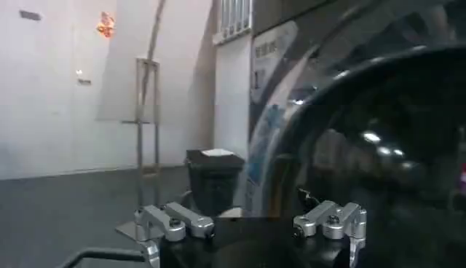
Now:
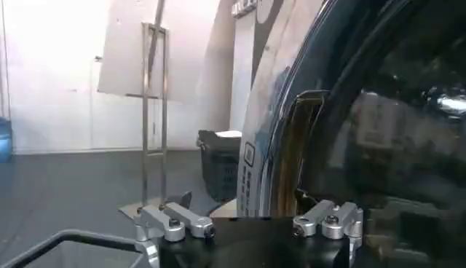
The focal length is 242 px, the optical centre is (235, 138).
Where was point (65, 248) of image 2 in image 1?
[85, 265]
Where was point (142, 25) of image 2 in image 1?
[136, 60]
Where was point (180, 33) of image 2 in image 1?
[170, 65]
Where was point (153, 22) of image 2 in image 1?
[146, 57]
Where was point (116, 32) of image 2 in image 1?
[113, 67]
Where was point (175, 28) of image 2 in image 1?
[165, 61]
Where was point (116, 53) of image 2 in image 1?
[113, 86]
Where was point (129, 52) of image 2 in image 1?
[125, 84]
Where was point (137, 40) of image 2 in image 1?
[132, 73]
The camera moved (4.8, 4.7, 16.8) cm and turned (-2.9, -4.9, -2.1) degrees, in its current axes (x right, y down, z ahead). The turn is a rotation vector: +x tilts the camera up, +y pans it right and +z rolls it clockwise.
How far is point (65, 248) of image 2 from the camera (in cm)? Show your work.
In image 1: (85, 265)
Lens distortion: small
Without the rotation = (85, 265) rotated by (2.9, 4.9, 2.1) degrees = (111, 240)
Disparity in x = 111 - 65 = 46 px
Pixels from centre = 111 - 235 = -124 px
Depth = (focal length * move right - pixels from centre * move ahead) / disparity = (242 * 4.8 - (-124) * 16.8) / 46 = (1161.6 - (-2083.2)) / 46 = 3244.8 / 46 = 70.5 cm
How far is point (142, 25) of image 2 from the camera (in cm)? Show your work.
In image 1: (136, 60)
Lens distortion: small
Without the rotation = (136, 60) rotated by (2.9, 4.9, 2.1) degrees = (161, 46)
Disparity in y = 46 - 25 = 21 px
Pixels from centre = 46 - 138 = -92 px
Depth = (focal length * move down - pixels from centre * move ahead) / disparity = (242 * 4.7 - (-92) * 16.8) / 21 = (1137.4 - (-1545.6)) / 21 = 2683 / 21 = 127.8 cm
